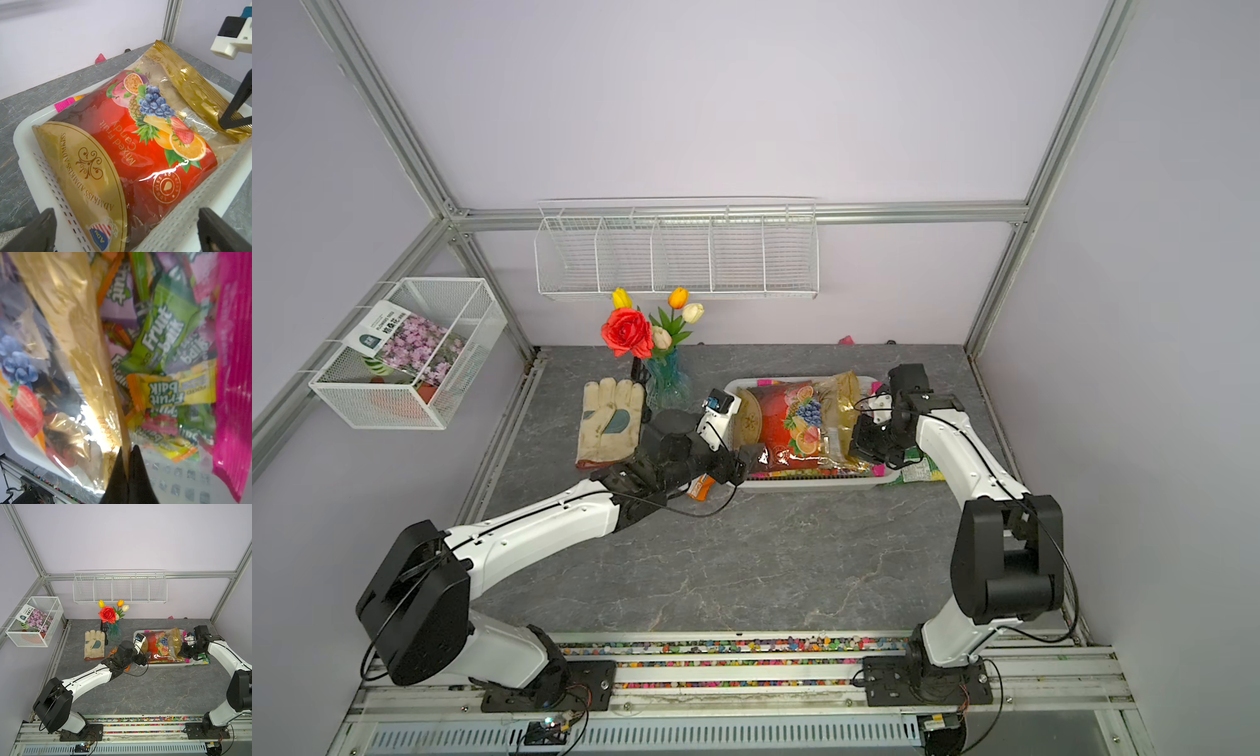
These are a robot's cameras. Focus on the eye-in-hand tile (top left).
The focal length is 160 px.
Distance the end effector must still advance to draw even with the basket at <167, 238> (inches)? 1.8 in
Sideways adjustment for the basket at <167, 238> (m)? 0.050 m to the right
